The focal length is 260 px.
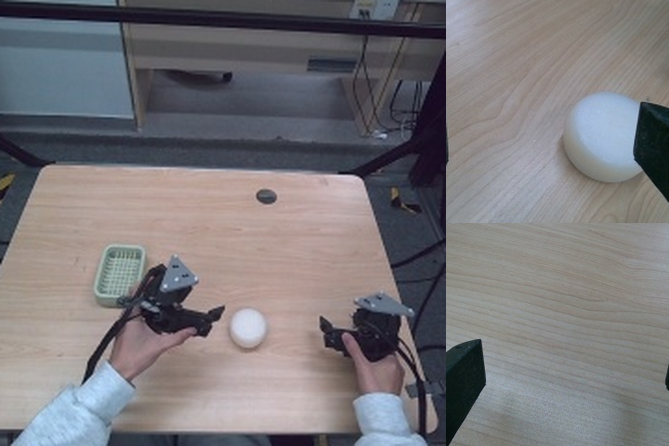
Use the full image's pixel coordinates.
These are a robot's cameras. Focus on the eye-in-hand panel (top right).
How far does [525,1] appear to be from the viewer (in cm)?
32.1

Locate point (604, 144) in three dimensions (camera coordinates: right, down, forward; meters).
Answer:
(0.030, 0.022, 0.181)

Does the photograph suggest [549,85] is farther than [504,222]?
Yes

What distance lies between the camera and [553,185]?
19.4 centimetres

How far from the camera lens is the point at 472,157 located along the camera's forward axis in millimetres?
194

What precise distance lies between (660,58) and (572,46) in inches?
3.63

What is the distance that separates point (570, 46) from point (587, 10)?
74 millimetres

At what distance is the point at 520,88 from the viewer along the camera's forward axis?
24.0 cm

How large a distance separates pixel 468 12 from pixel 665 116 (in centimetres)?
27.4

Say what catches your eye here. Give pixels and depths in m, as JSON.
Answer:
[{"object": "puck", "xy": [604, 136], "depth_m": 0.183}]

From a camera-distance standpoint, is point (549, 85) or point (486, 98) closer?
point (486, 98)

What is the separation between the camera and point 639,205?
197 millimetres

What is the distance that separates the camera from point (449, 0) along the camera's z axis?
11.86 inches

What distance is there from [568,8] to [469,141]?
0.693 feet

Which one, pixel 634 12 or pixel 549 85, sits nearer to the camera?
pixel 549 85

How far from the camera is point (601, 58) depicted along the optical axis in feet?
0.918

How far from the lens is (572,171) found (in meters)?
0.202

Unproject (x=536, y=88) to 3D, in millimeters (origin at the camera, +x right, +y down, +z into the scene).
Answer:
(-20, -22, 243)
